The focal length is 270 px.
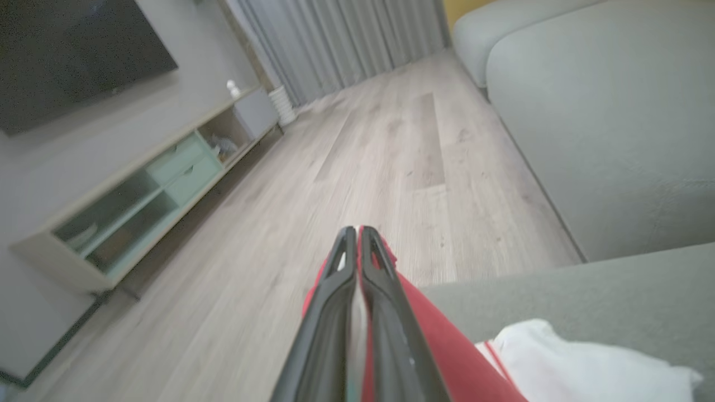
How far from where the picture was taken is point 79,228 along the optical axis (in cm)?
132.7

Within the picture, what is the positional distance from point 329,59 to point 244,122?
1.55 metres

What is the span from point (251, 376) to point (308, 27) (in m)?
3.40

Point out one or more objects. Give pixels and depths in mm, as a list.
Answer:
- low cabinet (139, 196): 1566 mm
- pale wood floor (362, 156): 1575 mm
- dark TV (72, 49): 1397 mm

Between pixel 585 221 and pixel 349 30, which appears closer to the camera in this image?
pixel 585 221

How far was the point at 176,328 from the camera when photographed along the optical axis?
103.7cm

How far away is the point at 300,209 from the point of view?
4.548 ft

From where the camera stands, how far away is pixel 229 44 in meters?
2.67

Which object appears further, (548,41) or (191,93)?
(191,93)

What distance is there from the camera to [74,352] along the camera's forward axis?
1192mm

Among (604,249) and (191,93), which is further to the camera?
(191,93)

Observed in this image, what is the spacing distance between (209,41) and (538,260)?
3.05 m

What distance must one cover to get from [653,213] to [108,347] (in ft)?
5.75

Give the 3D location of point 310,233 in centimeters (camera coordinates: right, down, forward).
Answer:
(-20.4, 8.6, 118.6)

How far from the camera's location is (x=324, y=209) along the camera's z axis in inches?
50.68

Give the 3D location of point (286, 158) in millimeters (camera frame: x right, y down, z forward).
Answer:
(-540, -423, 2092)

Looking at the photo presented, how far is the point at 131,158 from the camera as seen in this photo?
1694 millimetres

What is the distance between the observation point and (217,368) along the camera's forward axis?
2.682 ft
